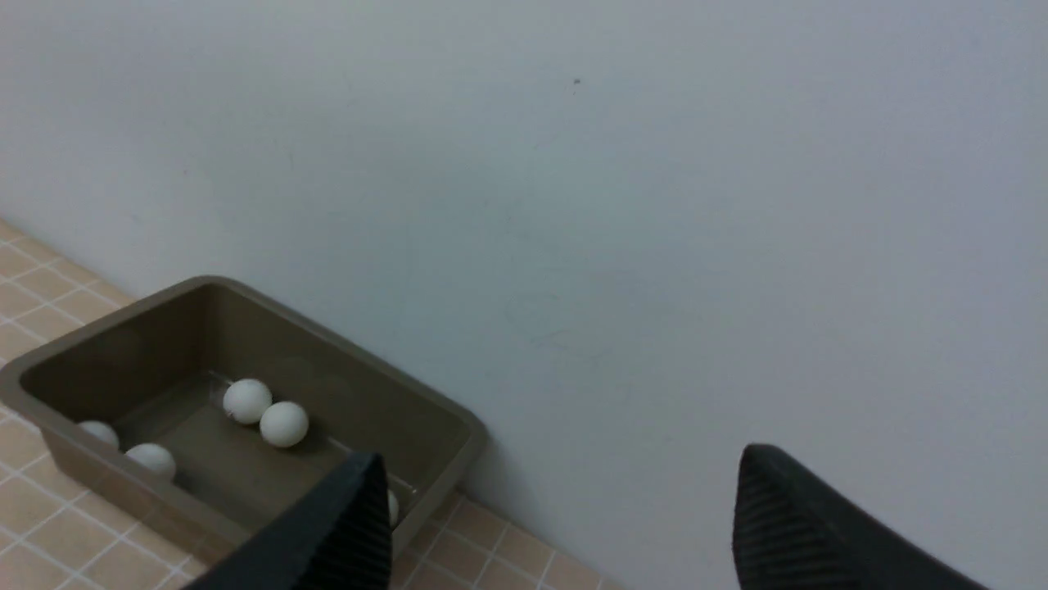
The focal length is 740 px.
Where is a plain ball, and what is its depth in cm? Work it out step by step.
Location: (158, 453)
Edge pixels: (135, 446), (175, 470)
Size in the image = √((175 − 135)² + (470 − 446)²) = 47 px
Actual size ≈ 3.4 cm
Depth = focal length × actual size / size in the image = 740 × 3.4 / 47 = 53.5 cm
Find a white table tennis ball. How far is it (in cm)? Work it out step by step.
Location: (285, 420)
Edge pixels: (273, 445), (294, 403)
Size in the image = √((294 − 273)² + (445 − 403)²) = 47 px
Actual size ≈ 4.0 cm
Depth = focal length × actual size / size in the image = 740 × 4.0 / 47 = 63.0 cm
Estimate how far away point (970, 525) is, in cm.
54.0
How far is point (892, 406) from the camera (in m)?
0.526
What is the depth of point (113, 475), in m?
0.486
